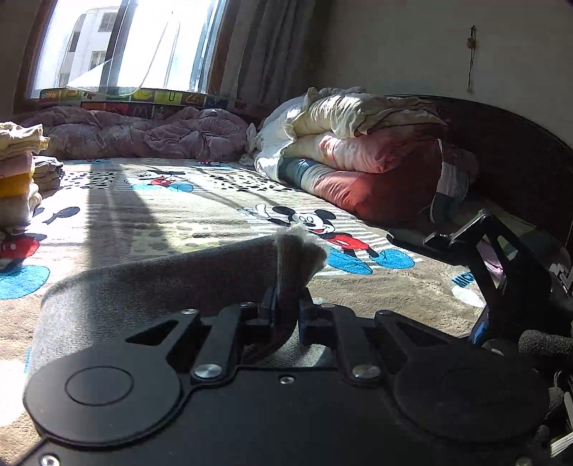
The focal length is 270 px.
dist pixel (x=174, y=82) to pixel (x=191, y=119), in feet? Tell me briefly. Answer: The distance is about 1.2 feet.
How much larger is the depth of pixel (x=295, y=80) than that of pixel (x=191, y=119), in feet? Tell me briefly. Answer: Pixel (x=295, y=80) sits 1.0 feet further back.
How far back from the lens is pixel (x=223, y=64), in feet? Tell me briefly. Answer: Close to 5.2 feet.
